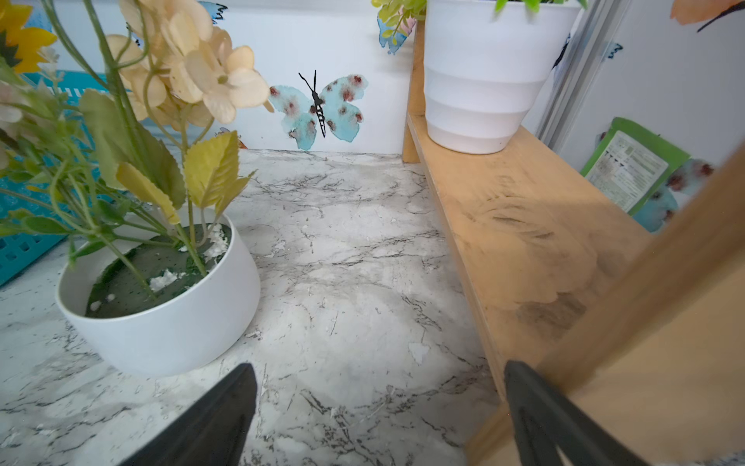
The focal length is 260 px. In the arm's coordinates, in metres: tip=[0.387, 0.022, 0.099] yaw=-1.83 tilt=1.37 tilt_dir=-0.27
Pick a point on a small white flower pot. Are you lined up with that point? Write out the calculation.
Small white flower pot: at (490, 54)
Where the gripper would land if lowered vertically: (366, 455)
Offset right in the image ~ 0.089 m
Offset up in the image ~ 0.210 m
Image right, in the arm's axes = (cos(yaw), sin(yaw)) = (cos(-1.83), sin(-1.83)) = (-0.256, -0.967)
Image up, in the arm's axes = (-sin(yaw), cos(yaw)) = (0.967, -0.256)
Move = offset right * image right + offset up * image up = 0.089 * (-0.256, -0.967) + 0.210 * (0.967, -0.256) = (0.180, -0.140) m
Target = tip + move = (0.387, 0.022) + (0.180, -0.140) = (0.567, -0.118) m
Distance to move = sqrt(0.180**2 + (-0.140)**2) = 0.228 m
Lined up (within 0.02 m)? 0.228 >= 0.02, so no
